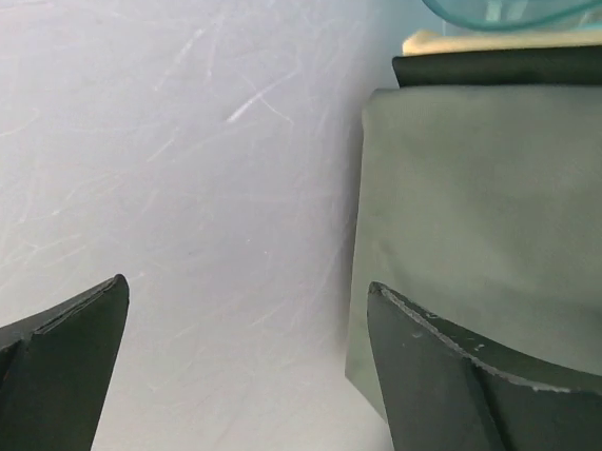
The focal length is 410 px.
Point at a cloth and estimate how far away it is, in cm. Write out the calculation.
Pixel: (570, 64)
Endpoints: (497, 50), (497, 84)
Size in pixels = 84 - 50 = 34 px
True size ≈ 1.5 cm
Distance = focal length · true size / size in pixels = 410 · 1.5 / 34 = 18.1 cm
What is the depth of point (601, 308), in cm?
15.9
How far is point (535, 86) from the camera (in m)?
0.17
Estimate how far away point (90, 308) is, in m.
0.12
